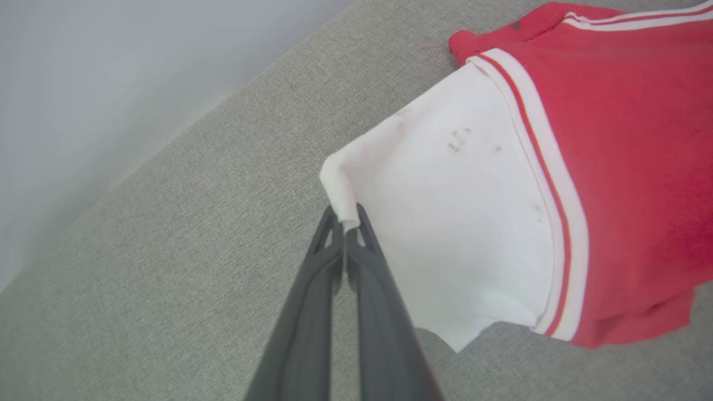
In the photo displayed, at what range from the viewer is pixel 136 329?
187 millimetres

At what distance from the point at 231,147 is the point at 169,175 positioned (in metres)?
0.06

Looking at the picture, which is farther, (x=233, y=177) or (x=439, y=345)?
(x=233, y=177)

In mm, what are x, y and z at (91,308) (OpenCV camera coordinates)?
(-201, 90, 198)

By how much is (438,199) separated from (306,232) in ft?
0.29

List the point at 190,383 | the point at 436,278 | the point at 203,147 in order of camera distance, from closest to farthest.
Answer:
the point at 436,278
the point at 190,383
the point at 203,147

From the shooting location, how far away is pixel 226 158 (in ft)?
0.68

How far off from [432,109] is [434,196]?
0.05 m

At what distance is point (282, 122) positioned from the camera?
0.678 feet

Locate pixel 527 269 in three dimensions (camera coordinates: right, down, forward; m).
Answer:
(0.091, 0.041, 0.139)

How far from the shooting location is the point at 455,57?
0.632 feet

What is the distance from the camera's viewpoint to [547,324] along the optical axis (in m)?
0.14

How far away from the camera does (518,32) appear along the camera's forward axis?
0.608 ft

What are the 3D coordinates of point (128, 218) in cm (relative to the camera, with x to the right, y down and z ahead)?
(-17.9, 2.1, 21.1)

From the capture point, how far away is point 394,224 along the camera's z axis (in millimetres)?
143

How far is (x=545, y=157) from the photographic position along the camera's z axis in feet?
0.47

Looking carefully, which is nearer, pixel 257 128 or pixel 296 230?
pixel 296 230

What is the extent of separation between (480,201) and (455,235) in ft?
0.08

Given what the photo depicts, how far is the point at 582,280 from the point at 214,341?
21.9cm

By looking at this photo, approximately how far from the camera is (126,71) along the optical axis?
318 millimetres

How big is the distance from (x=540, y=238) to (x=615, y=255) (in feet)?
0.12

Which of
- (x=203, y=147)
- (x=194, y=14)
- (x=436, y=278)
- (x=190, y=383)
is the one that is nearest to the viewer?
(x=436, y=278)

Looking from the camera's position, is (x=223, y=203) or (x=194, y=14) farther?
(x=194, y=14)
